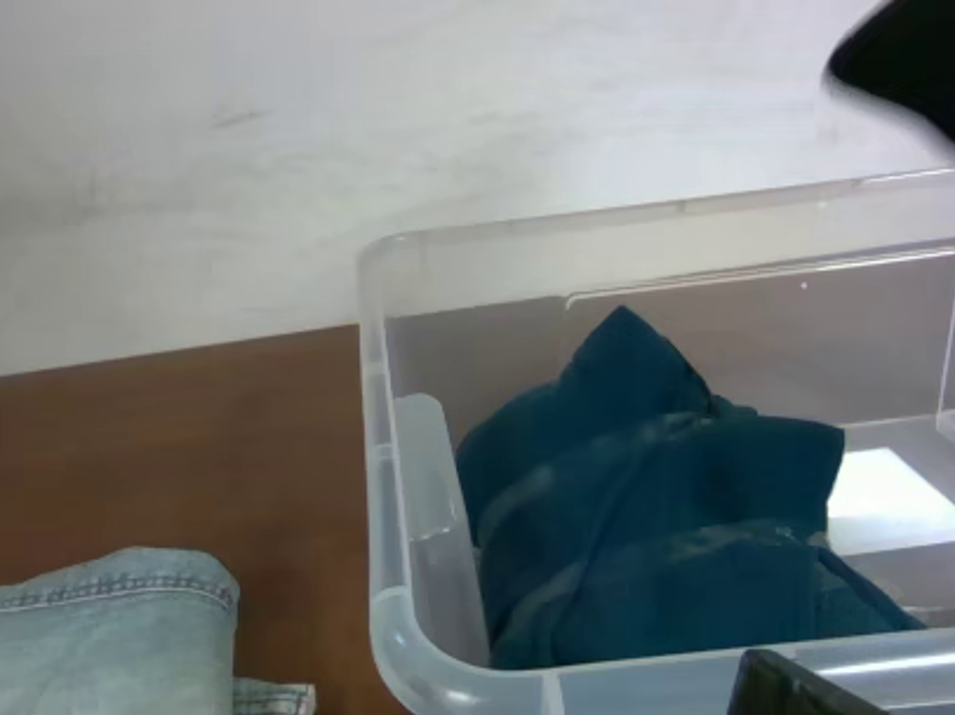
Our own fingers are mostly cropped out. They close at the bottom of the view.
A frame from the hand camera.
For alignment with the blue garment @ (643, 509), what lateral step should the arm take in cm? Tell me briefly. About 10.0cm to the right, I think.
How much reach is still needed along the approach axis to get level with the blue garment @ (643, 509) in cm? Tell me briefly. Something like 16.1cm.
How far does the arm still need to advance before the fingertips are even with the white label @ (892, 492) in cm? Tell me briefly. Still 24.3cm.
To center the gripper on the white label @ (892, 492), go left or right? Tell me briefly. right
